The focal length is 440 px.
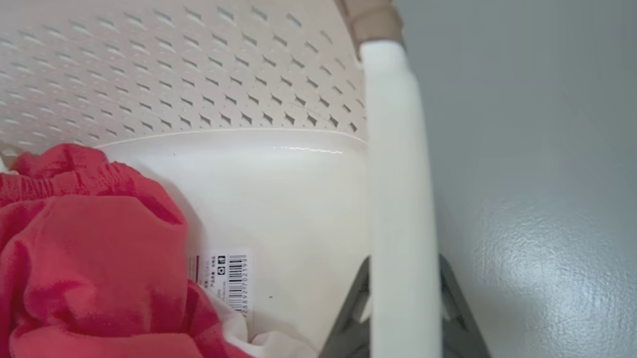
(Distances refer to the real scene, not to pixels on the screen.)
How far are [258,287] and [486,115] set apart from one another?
144 mm

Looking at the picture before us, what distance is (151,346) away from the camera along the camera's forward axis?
0.559ft

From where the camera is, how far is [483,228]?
20.6 cm

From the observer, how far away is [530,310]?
19.1cm

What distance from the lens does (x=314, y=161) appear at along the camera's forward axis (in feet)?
0.761

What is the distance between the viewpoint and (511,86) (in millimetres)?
216

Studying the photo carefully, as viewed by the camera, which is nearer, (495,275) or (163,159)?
(495,275)

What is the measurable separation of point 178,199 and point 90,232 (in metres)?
0.054

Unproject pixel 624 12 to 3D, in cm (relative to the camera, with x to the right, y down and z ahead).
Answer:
(14.9, -8.3, 20.3)

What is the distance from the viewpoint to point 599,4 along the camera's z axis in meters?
0.208

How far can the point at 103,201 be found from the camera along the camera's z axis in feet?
0.654

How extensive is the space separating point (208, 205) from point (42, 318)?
8.8 cm

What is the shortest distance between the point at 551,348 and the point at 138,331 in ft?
0.592

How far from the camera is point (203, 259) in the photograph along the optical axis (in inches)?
9.16

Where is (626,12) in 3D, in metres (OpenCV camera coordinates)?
(0.150, -0.083, 0.203)

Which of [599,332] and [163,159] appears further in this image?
[163,159]

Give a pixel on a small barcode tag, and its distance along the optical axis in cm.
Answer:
(221, 272), 23.0 cm
